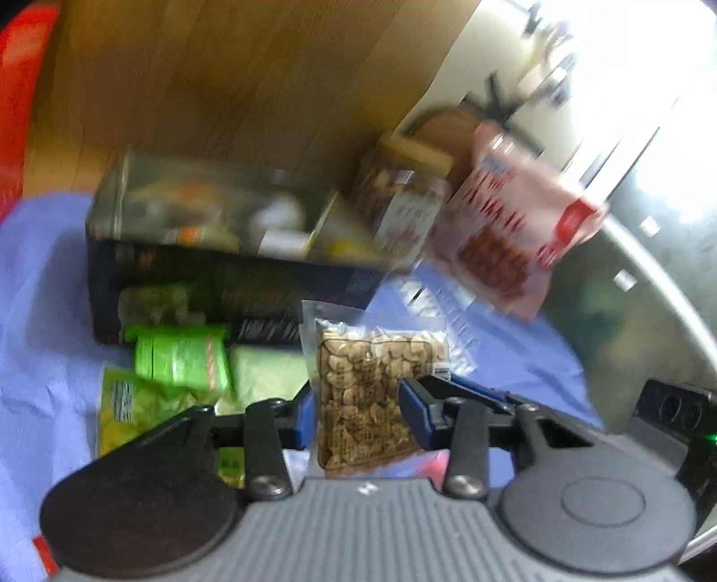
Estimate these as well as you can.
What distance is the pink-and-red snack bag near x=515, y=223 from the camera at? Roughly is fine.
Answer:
Estimated at 0.41 m.
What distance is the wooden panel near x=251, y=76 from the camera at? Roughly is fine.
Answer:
Estimated at 0.25 m.
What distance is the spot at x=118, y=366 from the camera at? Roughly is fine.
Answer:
Estimated at 0.16 m.
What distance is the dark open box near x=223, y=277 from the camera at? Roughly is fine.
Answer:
Estimated at 0.17 m.
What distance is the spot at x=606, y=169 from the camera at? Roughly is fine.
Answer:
Estimated at 0.49 m.
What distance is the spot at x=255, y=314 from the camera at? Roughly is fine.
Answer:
Estimated at 0.20 m.
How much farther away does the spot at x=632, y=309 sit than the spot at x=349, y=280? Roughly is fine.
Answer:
Approximately 0.24 m.
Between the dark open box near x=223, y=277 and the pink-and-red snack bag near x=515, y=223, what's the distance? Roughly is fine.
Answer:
My estimate is 0.37 m.
